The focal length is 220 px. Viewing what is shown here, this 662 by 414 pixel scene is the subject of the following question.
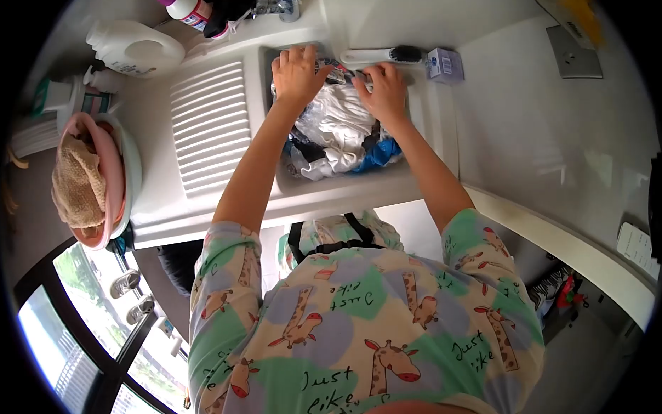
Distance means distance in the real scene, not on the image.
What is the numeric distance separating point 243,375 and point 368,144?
525mm

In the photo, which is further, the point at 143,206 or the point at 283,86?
the point at 143,206

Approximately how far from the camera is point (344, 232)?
1.560ft

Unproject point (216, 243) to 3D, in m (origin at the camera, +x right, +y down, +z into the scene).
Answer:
(-0.145, 0.046, 0.248)

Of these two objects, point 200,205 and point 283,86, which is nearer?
point 283,86

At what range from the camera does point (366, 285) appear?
25.0 cm

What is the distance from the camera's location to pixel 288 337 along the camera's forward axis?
18.5 centimetres

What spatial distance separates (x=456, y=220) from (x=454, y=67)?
0.34m

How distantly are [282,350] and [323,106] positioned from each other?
18.98 inches

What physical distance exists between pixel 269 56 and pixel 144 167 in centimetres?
44.7

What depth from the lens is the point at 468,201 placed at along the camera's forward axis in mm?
331

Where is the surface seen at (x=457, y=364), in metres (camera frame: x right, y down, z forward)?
(0.112, 0.141, 0.132)

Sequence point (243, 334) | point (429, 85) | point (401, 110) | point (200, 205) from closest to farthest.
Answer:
point (243, 334)
point (401, 110)
point (429, 85)
point (200, 205)

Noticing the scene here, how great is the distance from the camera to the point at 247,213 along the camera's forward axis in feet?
0.98

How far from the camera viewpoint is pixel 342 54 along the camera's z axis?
389mm

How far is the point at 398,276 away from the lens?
0.25 metres

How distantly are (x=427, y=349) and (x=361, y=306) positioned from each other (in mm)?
90

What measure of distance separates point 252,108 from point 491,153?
554 mm

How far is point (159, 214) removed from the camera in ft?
1.54

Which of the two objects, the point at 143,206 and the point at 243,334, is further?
the point at 143,206

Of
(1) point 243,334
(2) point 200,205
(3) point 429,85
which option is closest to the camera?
(1) point 243,334

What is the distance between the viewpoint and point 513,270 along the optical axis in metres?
0.20

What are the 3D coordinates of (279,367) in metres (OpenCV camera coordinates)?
(-0.047, 0.143, 0.152)
